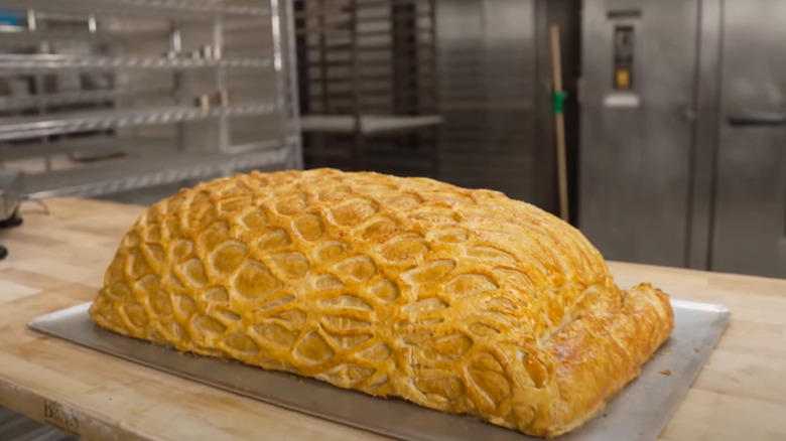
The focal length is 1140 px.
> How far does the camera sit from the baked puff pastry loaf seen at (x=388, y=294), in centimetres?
108.6 cm
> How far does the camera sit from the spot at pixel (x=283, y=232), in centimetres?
119.2 cm
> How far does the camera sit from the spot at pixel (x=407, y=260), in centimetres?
109.9 cm
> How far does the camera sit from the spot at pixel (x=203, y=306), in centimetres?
118.7 cm
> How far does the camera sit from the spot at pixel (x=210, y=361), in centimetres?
116.4 cm
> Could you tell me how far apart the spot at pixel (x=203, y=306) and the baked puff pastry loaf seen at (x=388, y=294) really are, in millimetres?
218 mm
